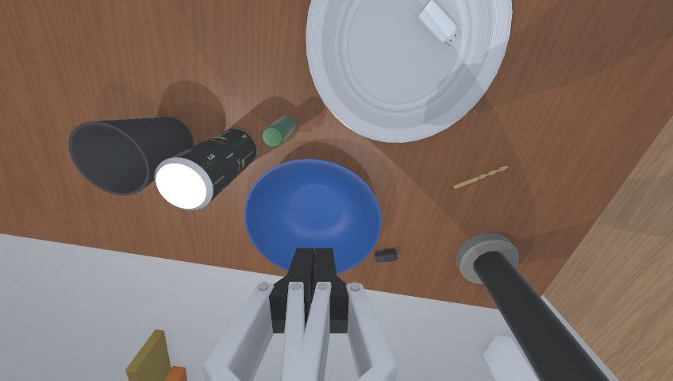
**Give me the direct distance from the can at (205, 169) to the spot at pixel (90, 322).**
2095 mm.

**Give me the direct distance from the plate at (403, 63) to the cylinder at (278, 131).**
168 mm.

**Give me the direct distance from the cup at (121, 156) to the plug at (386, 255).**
379 mm.

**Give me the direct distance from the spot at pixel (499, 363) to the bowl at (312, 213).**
1683 mm.

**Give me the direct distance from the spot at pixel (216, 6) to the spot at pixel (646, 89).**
514 mm.

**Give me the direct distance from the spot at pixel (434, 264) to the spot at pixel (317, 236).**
206 mm.

